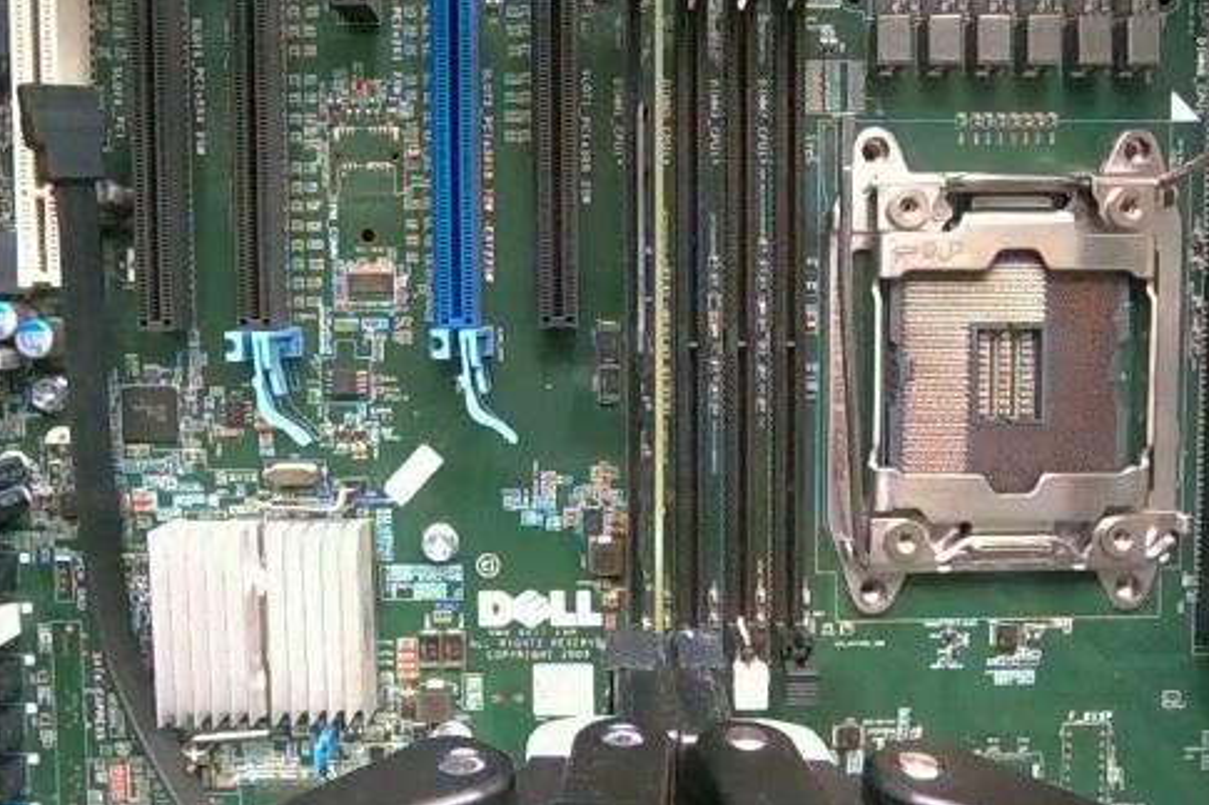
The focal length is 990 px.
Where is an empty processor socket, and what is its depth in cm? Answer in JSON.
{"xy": [1013, 365], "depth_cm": 21.1}
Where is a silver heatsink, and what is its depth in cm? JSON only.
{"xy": [265, 621], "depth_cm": 20.4}
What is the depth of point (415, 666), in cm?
21.3
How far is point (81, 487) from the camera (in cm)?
20.1
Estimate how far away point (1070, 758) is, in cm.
21.7
